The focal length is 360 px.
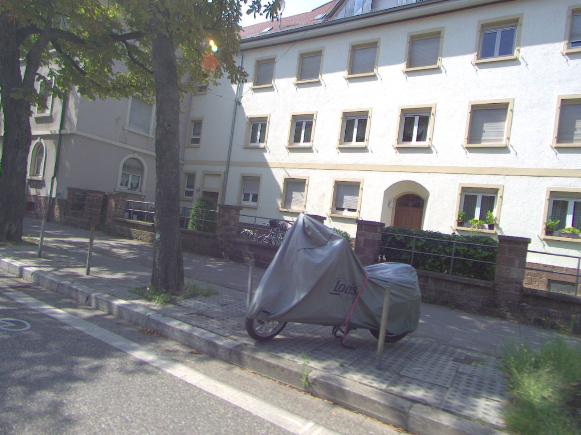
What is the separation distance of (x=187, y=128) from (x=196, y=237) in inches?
459

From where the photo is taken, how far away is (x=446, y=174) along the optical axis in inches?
525

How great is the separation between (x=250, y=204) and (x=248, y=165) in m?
1.95

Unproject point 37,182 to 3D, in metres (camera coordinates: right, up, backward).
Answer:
(-12.36, 1.63, -18.21)

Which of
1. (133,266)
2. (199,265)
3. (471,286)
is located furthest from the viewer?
(199,265)

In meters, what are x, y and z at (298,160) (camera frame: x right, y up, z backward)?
(0.38, 2.58, -17.10)

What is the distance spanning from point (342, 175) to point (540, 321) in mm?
10204

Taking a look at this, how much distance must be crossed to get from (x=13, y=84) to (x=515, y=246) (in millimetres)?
12098

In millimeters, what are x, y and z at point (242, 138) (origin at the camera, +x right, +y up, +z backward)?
(-2534, 4004, -19192)

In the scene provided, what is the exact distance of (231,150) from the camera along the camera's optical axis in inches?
768

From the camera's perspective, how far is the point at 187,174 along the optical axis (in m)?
21.5

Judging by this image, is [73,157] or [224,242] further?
[73,157]

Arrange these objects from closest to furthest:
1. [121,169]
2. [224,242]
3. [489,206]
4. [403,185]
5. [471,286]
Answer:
[471,286]
[224,242]
[489,206]
[403,185]
[121,169]

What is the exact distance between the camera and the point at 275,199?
1766 centimetres

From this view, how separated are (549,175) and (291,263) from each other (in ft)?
37.6

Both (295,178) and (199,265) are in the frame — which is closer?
(199,265)

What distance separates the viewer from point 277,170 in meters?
17.7

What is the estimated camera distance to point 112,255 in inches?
377

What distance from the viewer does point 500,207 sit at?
12236mm

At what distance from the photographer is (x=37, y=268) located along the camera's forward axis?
7037mm

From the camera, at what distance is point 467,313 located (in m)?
6.94

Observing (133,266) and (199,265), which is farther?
(199,265)

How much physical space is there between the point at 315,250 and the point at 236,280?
3987mm
